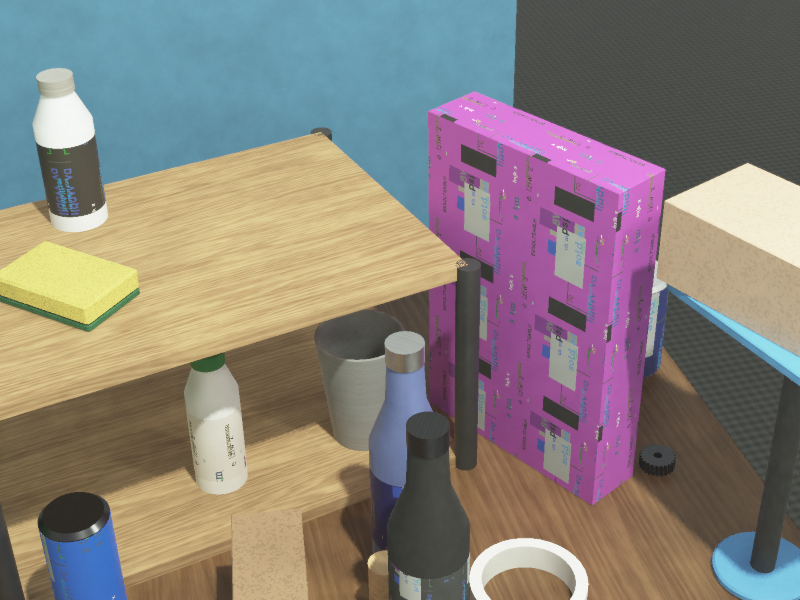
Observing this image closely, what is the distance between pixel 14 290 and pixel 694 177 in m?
2.17

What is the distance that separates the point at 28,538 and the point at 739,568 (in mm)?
601

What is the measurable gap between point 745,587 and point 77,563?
530 mm

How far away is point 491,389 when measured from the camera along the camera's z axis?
1190 millimetres

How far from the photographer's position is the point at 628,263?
102.3 cm

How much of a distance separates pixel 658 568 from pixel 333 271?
369mm

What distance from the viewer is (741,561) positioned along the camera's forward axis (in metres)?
1.08

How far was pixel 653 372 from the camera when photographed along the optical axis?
4.265 ft

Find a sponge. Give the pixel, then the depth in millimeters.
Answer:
[67,285], 1018 millimeters

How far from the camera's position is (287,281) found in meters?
1.06

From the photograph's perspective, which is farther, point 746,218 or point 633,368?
point 633,368

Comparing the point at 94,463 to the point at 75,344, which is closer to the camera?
the point at 75,344

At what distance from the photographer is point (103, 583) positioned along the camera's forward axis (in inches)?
38.15

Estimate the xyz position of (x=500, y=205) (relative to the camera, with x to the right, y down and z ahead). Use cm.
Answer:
(8.4, -7.9, 107.9)

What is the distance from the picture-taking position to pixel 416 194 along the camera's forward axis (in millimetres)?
1794

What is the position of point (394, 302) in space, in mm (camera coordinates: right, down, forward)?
(-6, 3, 1426)

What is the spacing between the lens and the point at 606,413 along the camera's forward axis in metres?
1.10
